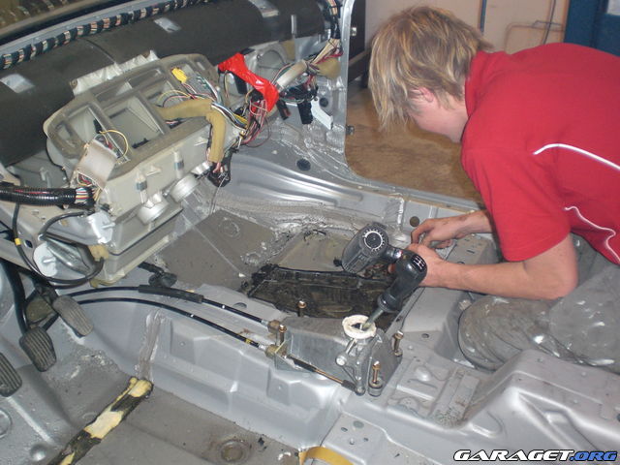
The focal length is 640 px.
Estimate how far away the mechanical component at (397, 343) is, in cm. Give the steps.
Edges: (398, 330), (397, 356)
True size ≈ 4.6 cm
Size in the image = √((398 - 397)² + (356 - 330)²) = 26 px
Distance = focal length × true size / size in the image = 640 × 4.6 / 26 = 113.2 cm
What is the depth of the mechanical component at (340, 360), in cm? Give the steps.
Edges: (284, 319), (395, 371)
True size ≈ 21.9 cm
Size in the image = √((395 - 284)² + (371 - 319)²) = 123 px
Distance = focal length × true size / size in the image = 640 × 21.9 / 123 = 114.0 cm
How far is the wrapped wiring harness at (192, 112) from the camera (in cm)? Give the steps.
Edges: (159, 107), (220, 163)
True size ≈ 17.2 cm
Size in the image = √((220 - 159)² + (163 - 107)²) = 83 px
Distance = focal length × true size / size in the image = 640 × 17.2 / 83 = 132.6 cm
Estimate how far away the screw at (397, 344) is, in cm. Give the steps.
Edges: (398, 330), (397, 357)
True size ≈ 4.8 cm
Size in the image = √((398 - 397)² + (357 - 330)²) = 27 px
Distance = focal length × true size / size in the image = 640 × 4.8 / 27 = 113.8 cm
